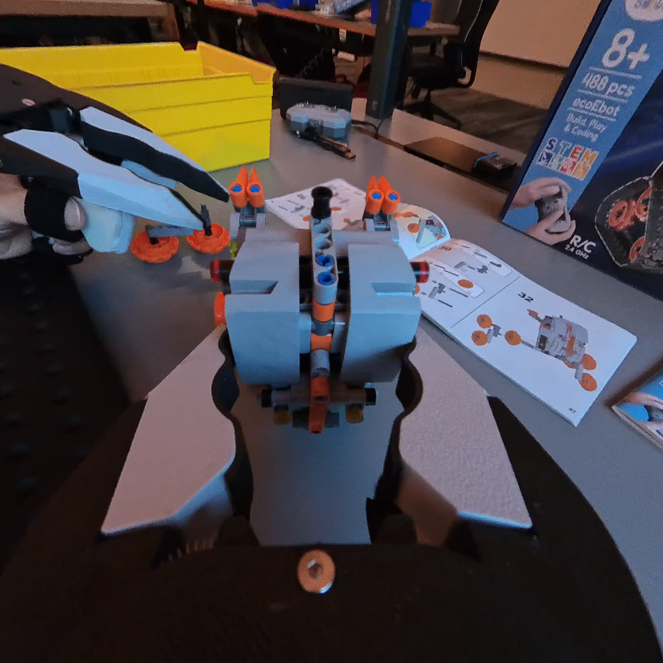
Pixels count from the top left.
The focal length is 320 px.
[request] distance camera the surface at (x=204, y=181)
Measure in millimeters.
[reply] 223 mm
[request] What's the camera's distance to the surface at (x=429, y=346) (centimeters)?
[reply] 11.3 cm
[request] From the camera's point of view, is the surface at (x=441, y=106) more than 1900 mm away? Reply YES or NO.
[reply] YES
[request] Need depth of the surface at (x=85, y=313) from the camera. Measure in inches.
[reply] 9.2 in
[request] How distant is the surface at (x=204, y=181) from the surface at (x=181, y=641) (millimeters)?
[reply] 242 mm
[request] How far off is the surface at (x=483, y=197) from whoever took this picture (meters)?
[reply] 0.442 m
